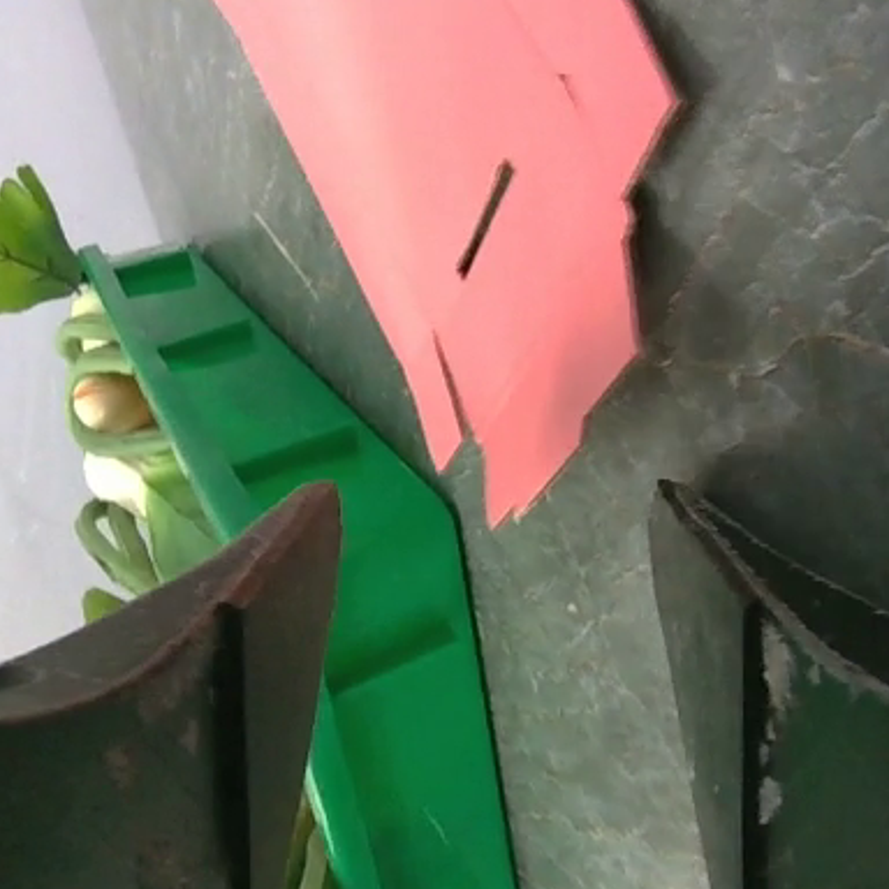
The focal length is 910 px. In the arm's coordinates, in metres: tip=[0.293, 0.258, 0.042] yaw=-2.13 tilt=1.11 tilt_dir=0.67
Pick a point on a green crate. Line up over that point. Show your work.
Green crate: at (403, 772)
Going straight down, the gripper lands at: (637, 456)
Error right in the image ~ -0.056 m
Error up in the image ~ -0.142 m
Image right, in the arm's axes = (cos(yaw), sin(yaw)) = (cos(-2.13), sin(-2.13)) = (-0.531, -0.848)
Image up, in the arm's axes = (-sin(yaw), cos(yaw)) = (0.848, -0.531)
Move = error right * image right + error up * image up = -0.056 * (-0.531, -0.848) + (-0.142) * (0.848, -0.531) = (-0.091, 0.123) m
New position = tip + move = (0.293, 0.258) + (-0.091, 0.123) = (0.202, 0.381) m
Distance to move = sqrt((-0.091)**2 + 0.123**2) = 0.153 m
Lined up before the move (within 0.02 m)? 0.153 >= 0.02, so no
